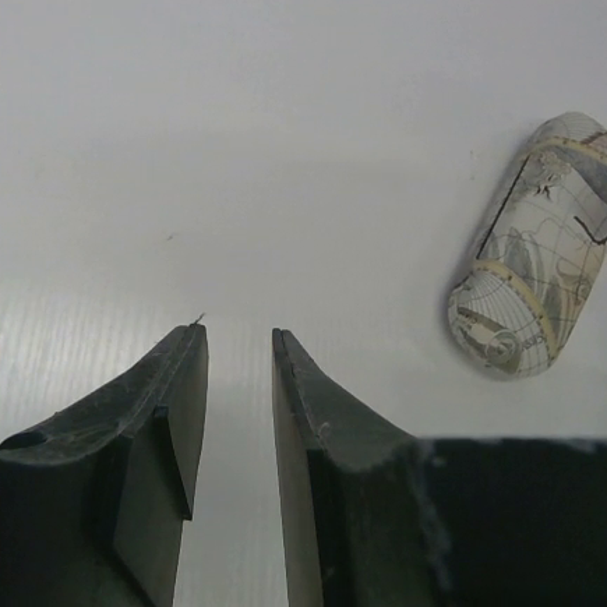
Operator: Is the patterned case seen at x=540, y=247 inside 350 mm of the manipulator's finger tips? Write 1 for yes and 0 for no.
Robot: 1
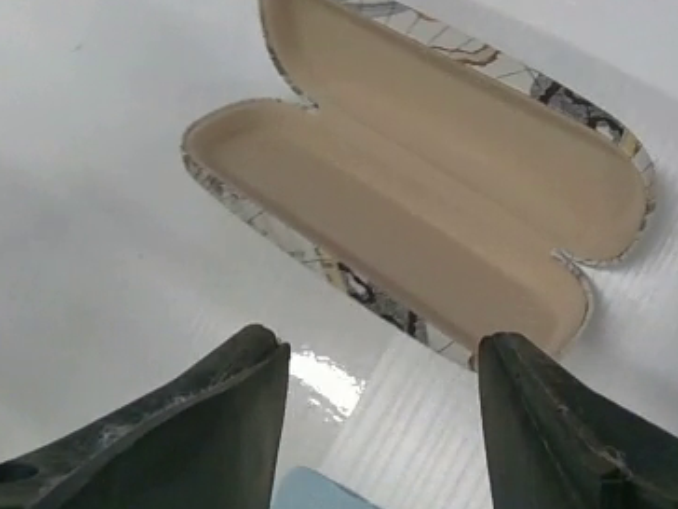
Operator: Is the case seen at x=431, y=174 inside 100 mm of the manipulator's finger tips? Write 1 for yes and 0 for no.
Robot: 0
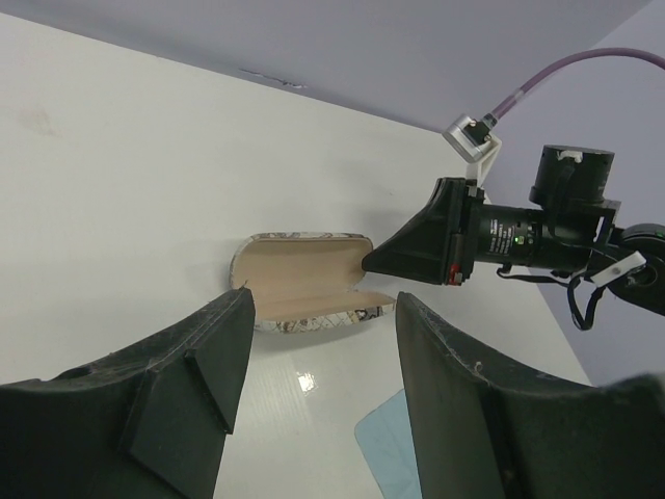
Operator: Is the light blue cloth seen at x=384, y=439 inside 500 mm of the manipulator's finger tips? Write 1 for yes and 0 for no.
Robot: 1
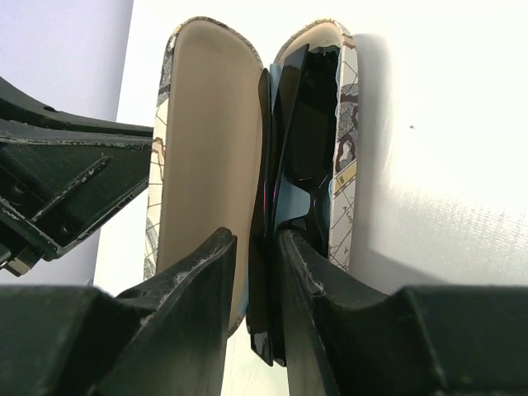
Operator: Is the patterned case seen at x=343, y=181 inside 20 mm of the manipulator's finger tips? Write 1 for yes and 0 for no.
Robot: 0
